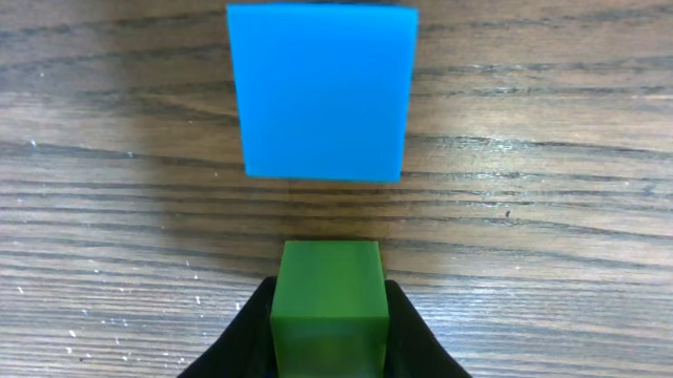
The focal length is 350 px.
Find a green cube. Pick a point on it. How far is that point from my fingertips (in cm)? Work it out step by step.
Where the fingertips would meet: at (336, 298), depth ≈ 9.9 cm
Green cube: at (327, 286), depth ≈ 8.1 cm
Ahead = object depth - fingertip depth = 8.1 - 9.9 = -1.8 cm
Right of the fingertips ≈ -0.2 cm
Down from the fingertips ≈ -0.8 cm
Distance = √(ahead² + right² + down²) = √((-1.8)² + (-0.2)² + (-0.8)²) = 2.0 cm
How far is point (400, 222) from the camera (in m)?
0.094
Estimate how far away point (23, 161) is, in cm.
9.1
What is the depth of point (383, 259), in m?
0.100
